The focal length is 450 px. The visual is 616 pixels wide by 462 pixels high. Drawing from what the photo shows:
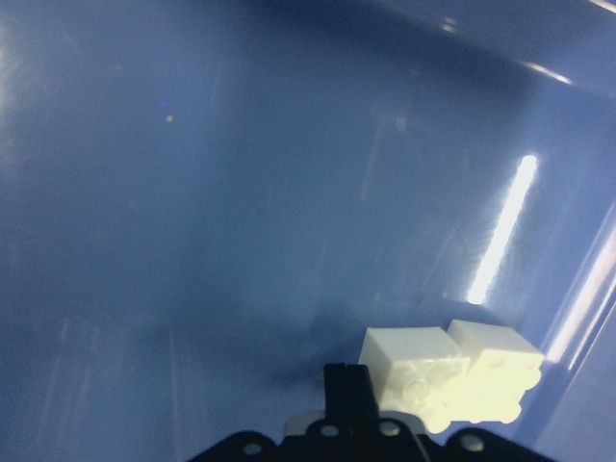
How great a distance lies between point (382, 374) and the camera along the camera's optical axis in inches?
5.81

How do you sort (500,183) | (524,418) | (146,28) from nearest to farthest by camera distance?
(146,28), (500,183), (524,418)

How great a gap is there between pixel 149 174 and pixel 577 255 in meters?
0.167

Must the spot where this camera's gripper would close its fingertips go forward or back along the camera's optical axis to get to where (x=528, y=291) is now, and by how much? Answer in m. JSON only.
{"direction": "forward", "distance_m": 0.021}

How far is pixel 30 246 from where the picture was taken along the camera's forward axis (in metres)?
0.113

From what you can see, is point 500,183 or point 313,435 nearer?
point 313,435

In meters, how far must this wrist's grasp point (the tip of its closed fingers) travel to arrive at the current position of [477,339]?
0.052

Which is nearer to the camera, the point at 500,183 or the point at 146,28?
the point at 146,28

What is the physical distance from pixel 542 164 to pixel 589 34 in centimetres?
4.5

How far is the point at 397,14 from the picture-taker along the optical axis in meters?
0.119

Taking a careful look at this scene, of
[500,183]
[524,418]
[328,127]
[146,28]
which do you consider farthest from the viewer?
[524,418]

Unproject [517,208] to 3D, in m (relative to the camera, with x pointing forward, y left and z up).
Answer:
(0.162, -0.075, 0.009)

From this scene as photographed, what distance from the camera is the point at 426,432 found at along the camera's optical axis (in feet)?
0.401

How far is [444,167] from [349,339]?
68 millimetres

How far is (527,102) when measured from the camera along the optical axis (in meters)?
0.145

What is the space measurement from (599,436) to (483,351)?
0.415 ft

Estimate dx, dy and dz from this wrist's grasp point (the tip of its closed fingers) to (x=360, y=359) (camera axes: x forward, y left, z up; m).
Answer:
(0.002, -0.006, 0.011)

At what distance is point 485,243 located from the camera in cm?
16.4

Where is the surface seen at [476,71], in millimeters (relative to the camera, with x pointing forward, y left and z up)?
(135, -50, 49)

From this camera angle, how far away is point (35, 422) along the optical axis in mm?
132

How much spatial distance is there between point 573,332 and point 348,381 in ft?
0.402

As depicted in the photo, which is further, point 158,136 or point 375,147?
point 375,147

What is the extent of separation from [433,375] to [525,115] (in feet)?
0.301

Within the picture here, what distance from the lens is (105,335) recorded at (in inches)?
5.06

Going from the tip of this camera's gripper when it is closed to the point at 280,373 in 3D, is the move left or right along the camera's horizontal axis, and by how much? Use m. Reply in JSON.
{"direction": "left", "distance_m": 0.023}

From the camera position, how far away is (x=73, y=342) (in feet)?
0.413

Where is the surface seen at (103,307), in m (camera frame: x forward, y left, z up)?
(0.125, 0.058, -0.021)
